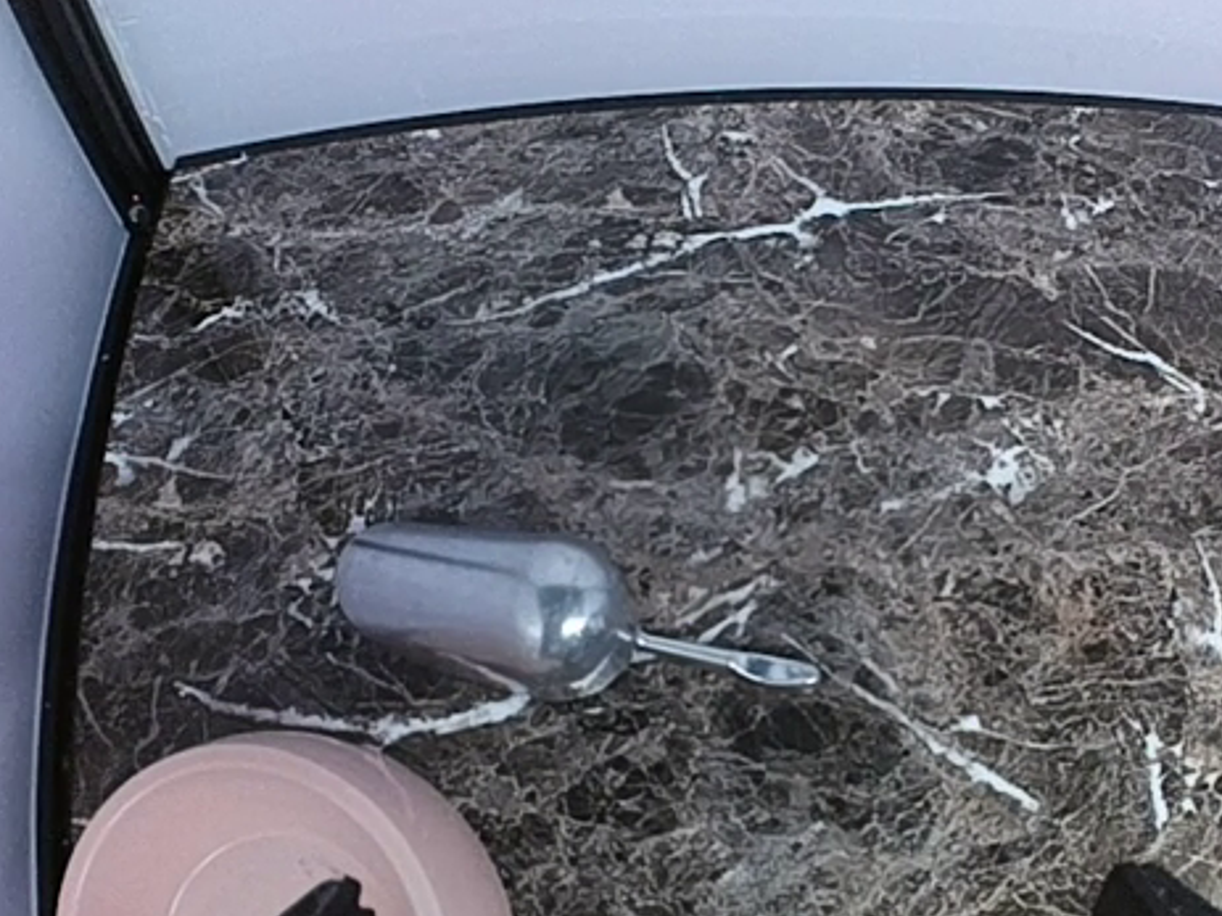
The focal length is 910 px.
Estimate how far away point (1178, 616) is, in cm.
34.5
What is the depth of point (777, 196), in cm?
44.1
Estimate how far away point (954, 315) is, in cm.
41.3
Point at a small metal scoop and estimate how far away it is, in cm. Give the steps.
Pixel: (523, 611)
Edge pixels: (571, 698), (585, 543)
Size in pixels = sqrt((585 - 571)**2 + (698 - 543)**2) = 156 px
Physical size ~ 5.4 cm
Distance = focal length * physical size / size in pixels = 910 * 5.4 / 156 = 31.5 cm
